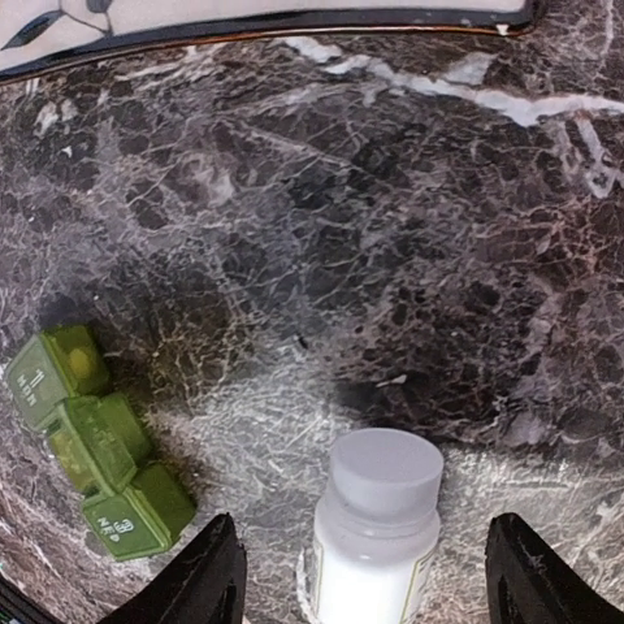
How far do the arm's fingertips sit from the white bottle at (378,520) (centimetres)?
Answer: approximately 0.5 cm
